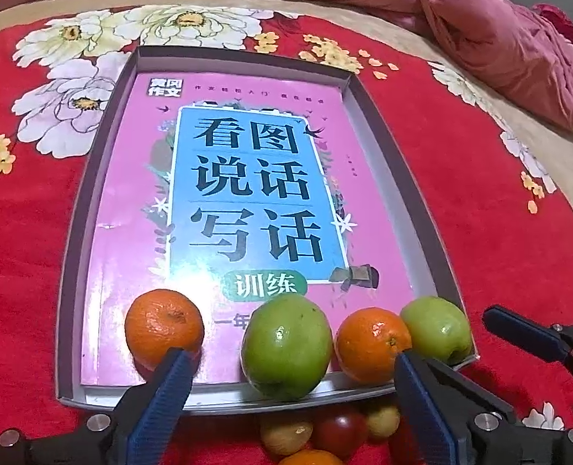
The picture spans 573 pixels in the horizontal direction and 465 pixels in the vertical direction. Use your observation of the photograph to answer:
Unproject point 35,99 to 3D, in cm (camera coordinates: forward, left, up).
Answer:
(23.6, 23.3, 13.0)

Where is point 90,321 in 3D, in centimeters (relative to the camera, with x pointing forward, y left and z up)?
(15.8, 10.7, -4.6)

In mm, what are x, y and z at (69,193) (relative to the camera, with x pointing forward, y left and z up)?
(200, 150, 30)

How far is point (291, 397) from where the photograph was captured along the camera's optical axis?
0.471 feet

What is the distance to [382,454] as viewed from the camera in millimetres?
162

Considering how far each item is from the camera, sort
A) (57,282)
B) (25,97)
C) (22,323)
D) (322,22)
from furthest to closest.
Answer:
1. (322,22)
2. (25,97)
3. (57,282)
4. (22,323)

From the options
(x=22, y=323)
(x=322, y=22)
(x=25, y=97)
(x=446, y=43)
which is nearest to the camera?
(x=22, y=323)

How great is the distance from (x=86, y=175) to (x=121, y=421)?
0.508ft

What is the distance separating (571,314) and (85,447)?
15.80 inches

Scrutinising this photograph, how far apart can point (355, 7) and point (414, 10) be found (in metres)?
0.149

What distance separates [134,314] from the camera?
5.53 inches

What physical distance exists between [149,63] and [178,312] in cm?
26.2

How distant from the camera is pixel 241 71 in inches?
12.52

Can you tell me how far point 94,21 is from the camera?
1.063 feet

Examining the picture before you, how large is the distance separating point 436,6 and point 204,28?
0.496 meters

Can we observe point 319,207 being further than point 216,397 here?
Yes

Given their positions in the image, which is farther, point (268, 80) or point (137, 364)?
point (268, 80)

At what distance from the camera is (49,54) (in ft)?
0.907

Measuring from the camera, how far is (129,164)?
0.734 ft

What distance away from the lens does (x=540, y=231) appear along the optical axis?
0.317 meters

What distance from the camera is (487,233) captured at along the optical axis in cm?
28.9

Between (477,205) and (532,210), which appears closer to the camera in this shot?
(477,205)

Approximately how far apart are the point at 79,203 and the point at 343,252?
0.171 meters
